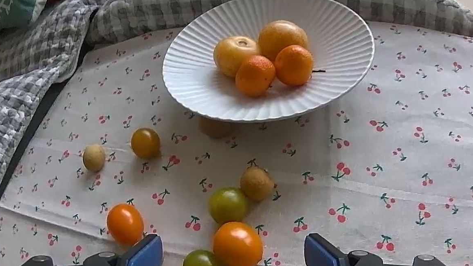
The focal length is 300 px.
Planning a pinch grasp: is the round orange fruit located at 254,76 narrower than the 2 inches finger gap? Write 1 for yes and 0 for no.
Answer: 1
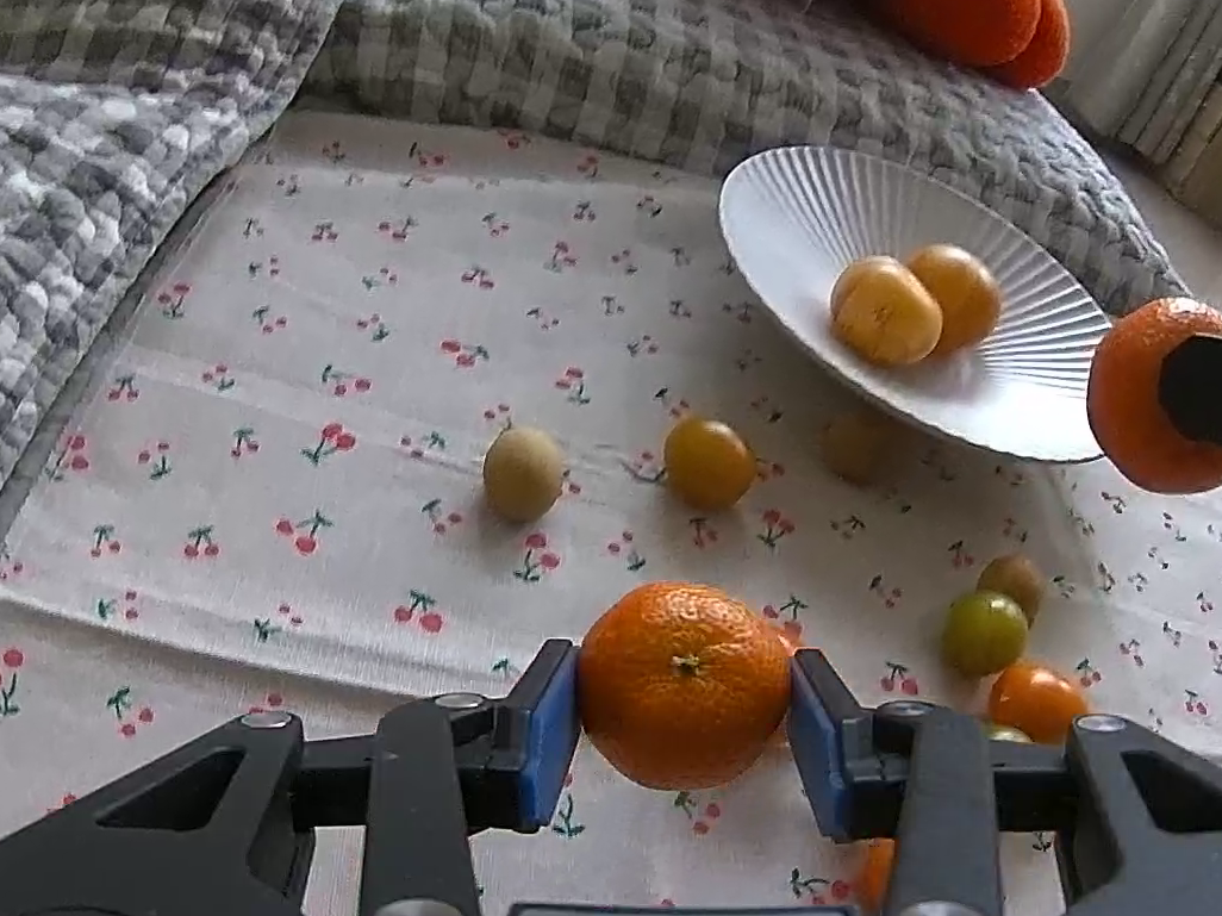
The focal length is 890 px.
Planning a pinch grasp: is the tangerine located at 679,670 narrower than the 2.4 inches finger gap? Write 1 for yes and 0 for no.
Answer: 1
